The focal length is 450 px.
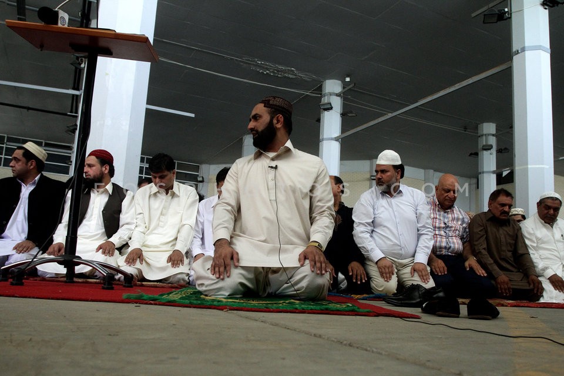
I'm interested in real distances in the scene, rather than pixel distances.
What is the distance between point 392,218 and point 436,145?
10750 mm

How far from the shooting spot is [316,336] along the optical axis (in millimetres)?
1158

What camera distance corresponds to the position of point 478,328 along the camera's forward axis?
5.26 ft

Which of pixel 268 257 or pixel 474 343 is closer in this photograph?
pixel 474 343

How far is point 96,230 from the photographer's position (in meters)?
3.74

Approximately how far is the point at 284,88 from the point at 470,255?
6327 millimetres

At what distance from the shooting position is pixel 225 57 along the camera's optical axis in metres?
8.41

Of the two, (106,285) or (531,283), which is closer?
(106,285)

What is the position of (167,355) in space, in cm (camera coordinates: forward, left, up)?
(83, 21, -31)

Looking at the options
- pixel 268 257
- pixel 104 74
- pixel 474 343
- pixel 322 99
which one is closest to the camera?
pixel 474 343

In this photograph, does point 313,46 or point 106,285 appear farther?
point 313,46

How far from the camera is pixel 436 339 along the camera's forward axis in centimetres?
123

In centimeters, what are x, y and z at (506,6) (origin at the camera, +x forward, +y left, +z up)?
(633, -314, 254)

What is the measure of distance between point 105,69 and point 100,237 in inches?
59.7

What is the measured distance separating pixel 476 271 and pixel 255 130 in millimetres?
2667

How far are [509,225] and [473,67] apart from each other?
15.7ft

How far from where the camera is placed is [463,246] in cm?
449

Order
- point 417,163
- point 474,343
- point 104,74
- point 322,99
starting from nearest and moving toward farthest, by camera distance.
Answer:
point 474,343, point 104,74, point 322,99, point 417,163

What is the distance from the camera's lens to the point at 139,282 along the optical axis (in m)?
3.70

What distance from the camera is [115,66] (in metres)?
4.11

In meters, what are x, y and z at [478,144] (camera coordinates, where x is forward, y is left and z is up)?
(12.30, -5.34, 1.19)

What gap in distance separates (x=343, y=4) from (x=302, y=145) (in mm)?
7859

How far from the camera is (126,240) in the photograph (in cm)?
370
